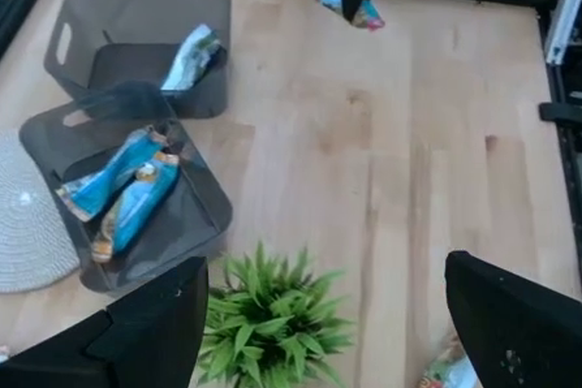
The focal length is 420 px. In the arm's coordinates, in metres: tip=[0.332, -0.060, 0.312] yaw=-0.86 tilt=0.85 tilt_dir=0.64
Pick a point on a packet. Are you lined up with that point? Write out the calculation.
Packet: at (451, 378)
Where the gripper would land if it went straight down: (277, 362)
Offset right in the image ≈ 0.164 m
Offset up in the image ≈ 0.000 m
Image right, in the arm's axes = (cos(yaw), sin(yaw)) = (cos(-0.86), sin(-0.86)) = (0.652, -0.758)
Image up, in the arm's axes = (-sin(yaw), cos(yaw)) = (0.758, 0.652)
Move = offset right × image right + offset up × image up = 0.164 × (0.652, -0.758) + 0.000 × (0.758, 0.652) = (0.107, -0.124) m
Target = tip + move = (0.332, -0.060) + (0.107, -0.124) = (0.439, -0.184) m
Length of the move = √(0.107² + (-0.124)²) = 0.164 m
Lined up (within 0.02 m)? 0.164 ≥ 0.02, so no
